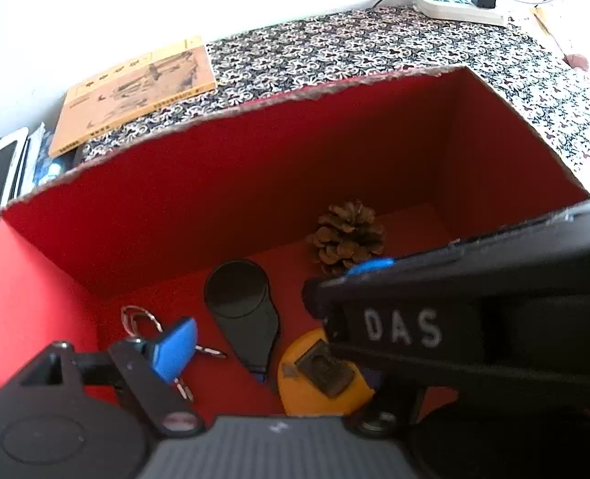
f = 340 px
Prompt: how far is it the spot at (266, 310) to the spot at (108, 128)
Measure in meters.
Response: 0.325 metres

Prompt: How far would I have to move to get from the spot at (86, 292) to the spot at (519, 118) in a straight line? Measure in meters.
Response: 0.296 metres

Prompt: How far into the scene is the spot at (245, 210), counting from the camera? Measure in meters.
Response: 0.203 metres

Prompt: I want to know how far the spot at (108, 128) is from the camera. Measure in meters.
Response: 0.364 metres

